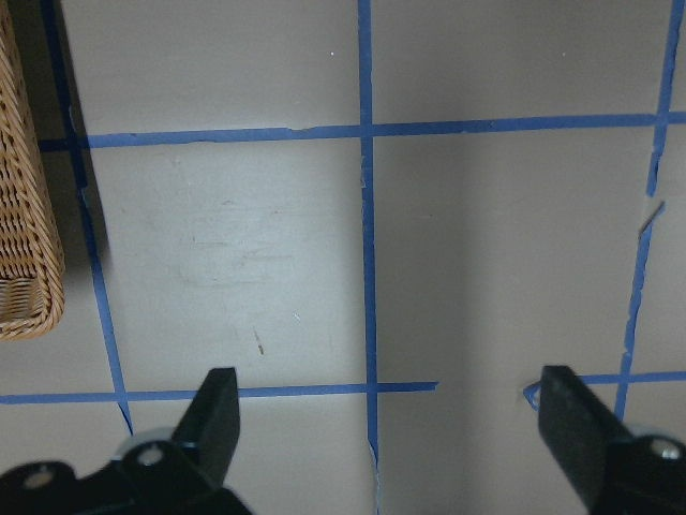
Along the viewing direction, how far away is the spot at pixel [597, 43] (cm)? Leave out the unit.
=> 38.7
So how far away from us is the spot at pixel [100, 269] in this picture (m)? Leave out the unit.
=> 0.440
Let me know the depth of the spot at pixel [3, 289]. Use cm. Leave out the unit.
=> 42.1
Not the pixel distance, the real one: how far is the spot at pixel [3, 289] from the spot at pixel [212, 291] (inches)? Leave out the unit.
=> 6.7
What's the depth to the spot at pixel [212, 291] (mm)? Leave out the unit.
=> 447
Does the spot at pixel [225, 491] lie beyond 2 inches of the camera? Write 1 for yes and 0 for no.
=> 1
